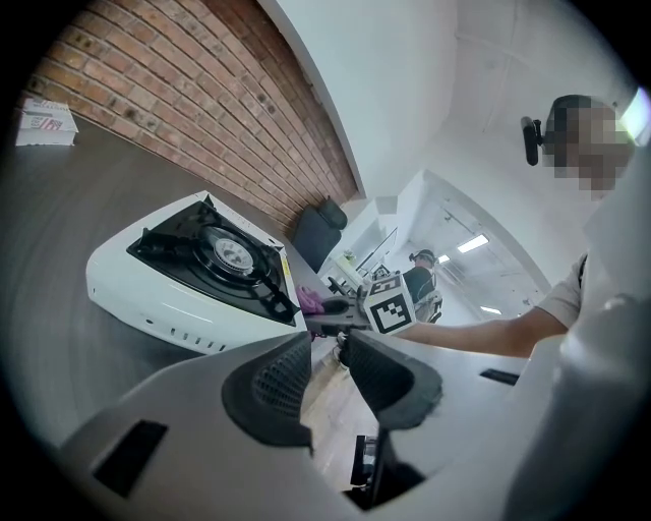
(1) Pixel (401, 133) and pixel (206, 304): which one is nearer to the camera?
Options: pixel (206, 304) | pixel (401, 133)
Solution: pixel (206, 304)
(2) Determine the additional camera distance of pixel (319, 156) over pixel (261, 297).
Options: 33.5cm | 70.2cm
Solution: 70.2cm
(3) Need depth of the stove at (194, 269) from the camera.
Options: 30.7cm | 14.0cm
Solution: 14.0cm
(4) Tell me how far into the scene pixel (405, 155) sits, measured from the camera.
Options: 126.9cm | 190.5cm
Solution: 126.9cm
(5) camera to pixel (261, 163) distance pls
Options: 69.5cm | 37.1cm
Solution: 69.5cm
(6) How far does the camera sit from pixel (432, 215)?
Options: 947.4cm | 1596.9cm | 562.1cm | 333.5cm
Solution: 333.5cm
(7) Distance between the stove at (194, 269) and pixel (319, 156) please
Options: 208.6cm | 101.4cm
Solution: 101.4cm
